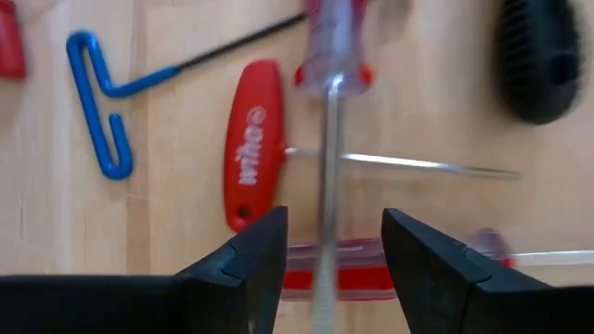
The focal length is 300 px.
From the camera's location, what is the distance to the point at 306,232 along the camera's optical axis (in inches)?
5.40

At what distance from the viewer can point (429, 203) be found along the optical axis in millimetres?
131

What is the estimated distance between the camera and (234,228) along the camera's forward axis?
128mm

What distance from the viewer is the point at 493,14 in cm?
13.0

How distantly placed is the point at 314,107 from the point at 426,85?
0.051 meters

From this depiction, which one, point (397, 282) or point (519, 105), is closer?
point (397, 282)

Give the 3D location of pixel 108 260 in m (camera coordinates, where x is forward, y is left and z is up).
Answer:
(0.148, 0.095, -0.045)

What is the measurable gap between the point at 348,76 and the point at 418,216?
6.8 cm

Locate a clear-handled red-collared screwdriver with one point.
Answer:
(327, 139)

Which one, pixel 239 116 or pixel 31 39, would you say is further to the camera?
pixel 31 39

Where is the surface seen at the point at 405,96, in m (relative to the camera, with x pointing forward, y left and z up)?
(0.134, -0.047, 0.033)

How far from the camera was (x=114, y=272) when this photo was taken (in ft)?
0.484

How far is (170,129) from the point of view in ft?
0.481

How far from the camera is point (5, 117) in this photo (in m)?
0.158

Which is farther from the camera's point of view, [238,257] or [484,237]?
[484,237]

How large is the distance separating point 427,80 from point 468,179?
0.154 ft

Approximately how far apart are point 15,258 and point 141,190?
0.079 meters

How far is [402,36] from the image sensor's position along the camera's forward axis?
0.135 meters
